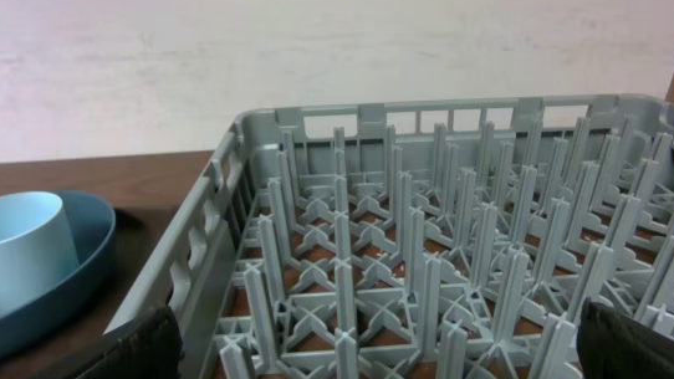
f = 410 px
the light blue cup at (27, 259) side relative to gripper (left/right) - left
fingertip-to-tray at (381, 261) lateral offset - 0.007 meters right
remaining stroke from the fingertips to the tray at (381, 261) - 0.220 meters
